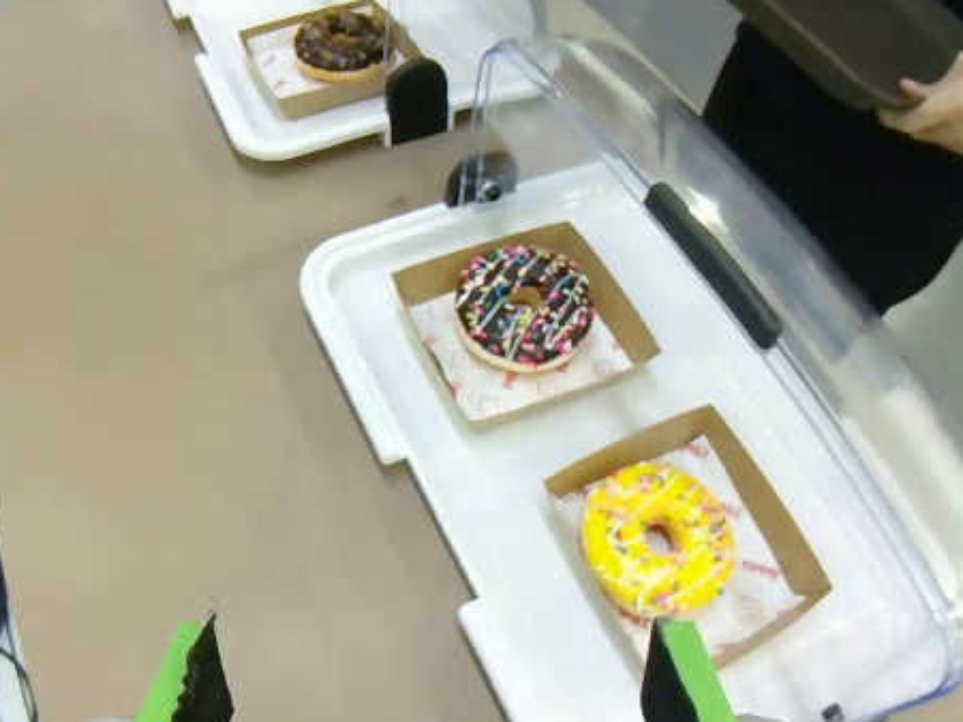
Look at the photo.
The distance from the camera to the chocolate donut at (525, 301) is 50.6 centimetres.
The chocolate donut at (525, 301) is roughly 9.1 centimetres across.
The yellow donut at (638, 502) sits 43.3 centimetres from the camera.
